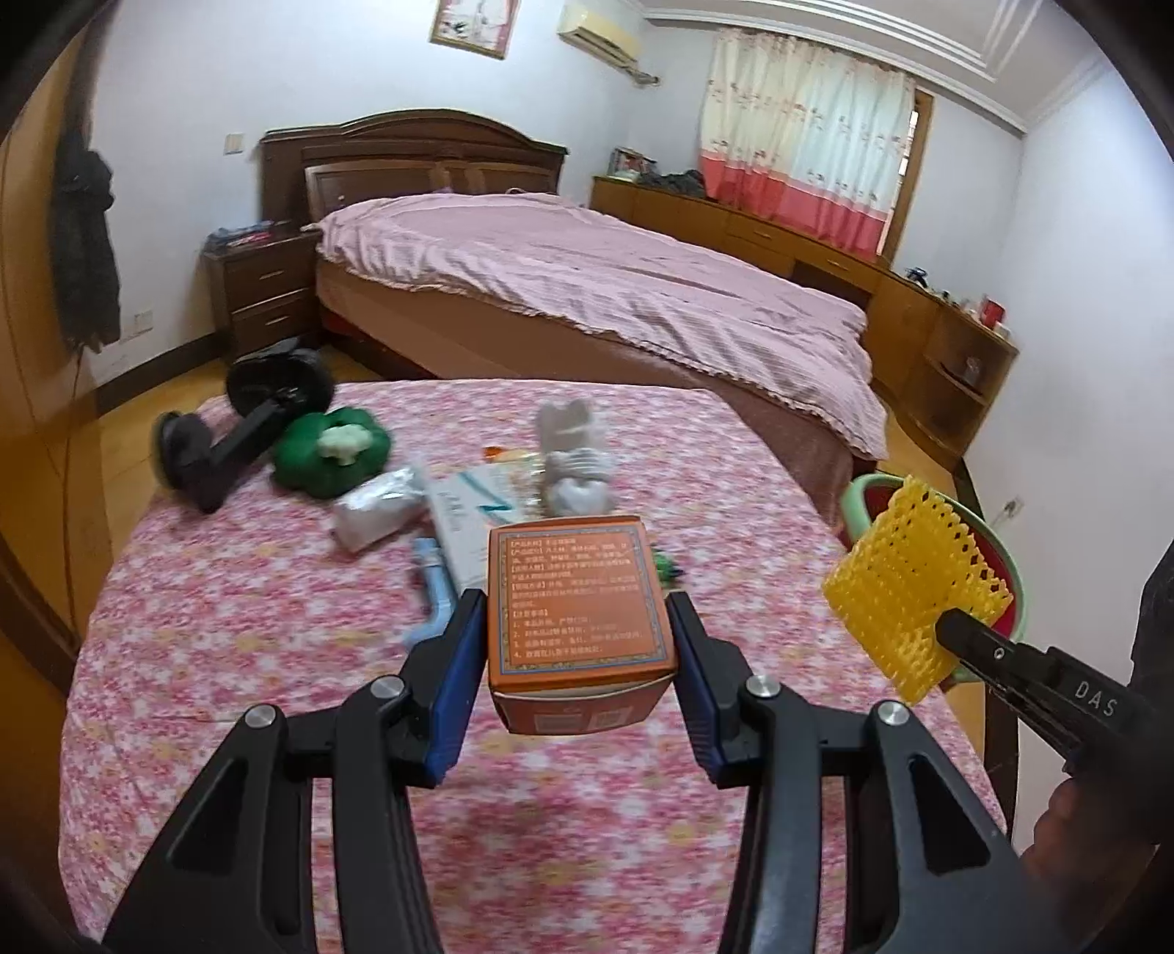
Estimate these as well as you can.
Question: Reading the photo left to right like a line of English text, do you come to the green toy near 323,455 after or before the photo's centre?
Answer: before

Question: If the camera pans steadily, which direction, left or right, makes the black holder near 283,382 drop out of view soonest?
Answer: right

